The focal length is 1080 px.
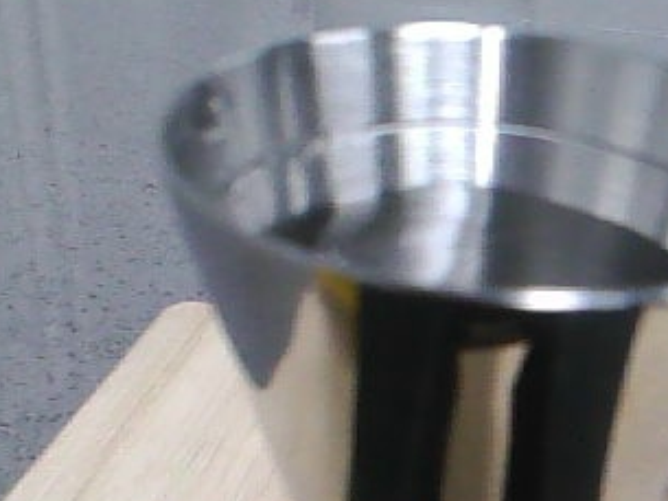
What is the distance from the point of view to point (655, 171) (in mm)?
87

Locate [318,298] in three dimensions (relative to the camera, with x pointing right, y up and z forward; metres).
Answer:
(-0.001, -0.003, 0.062)

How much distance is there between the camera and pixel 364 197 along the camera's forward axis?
0.10m

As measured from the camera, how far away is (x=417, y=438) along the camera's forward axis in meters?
0.07

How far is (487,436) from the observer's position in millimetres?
66

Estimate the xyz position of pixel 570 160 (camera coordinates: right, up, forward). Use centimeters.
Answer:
(2.0, 0.8, 9.1)

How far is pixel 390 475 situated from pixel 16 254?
358 mm

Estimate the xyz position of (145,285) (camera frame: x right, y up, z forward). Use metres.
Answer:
(-0.066, -0.013, 0.391)

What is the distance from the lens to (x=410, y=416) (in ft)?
0.22

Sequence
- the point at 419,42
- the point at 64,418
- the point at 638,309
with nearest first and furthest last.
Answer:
the point at 638,309, the point at 419,42, the point at 64,418

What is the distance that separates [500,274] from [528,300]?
35 mm

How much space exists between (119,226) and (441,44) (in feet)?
1.15

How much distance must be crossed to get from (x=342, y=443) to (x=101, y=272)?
0.34 m

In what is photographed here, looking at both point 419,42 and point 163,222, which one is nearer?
point 419,42

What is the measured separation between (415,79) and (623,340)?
0.04 meters

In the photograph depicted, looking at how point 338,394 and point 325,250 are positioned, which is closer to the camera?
point 338,394

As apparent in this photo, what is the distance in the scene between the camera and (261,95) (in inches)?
3.49

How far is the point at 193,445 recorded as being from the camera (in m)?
0.28

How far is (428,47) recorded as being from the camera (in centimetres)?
9.2

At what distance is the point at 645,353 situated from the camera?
62 millimetres

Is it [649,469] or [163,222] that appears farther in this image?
[163,222]

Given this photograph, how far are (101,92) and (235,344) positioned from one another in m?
0.51

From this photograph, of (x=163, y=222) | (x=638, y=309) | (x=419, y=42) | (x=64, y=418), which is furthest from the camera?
(x=163, y=222)
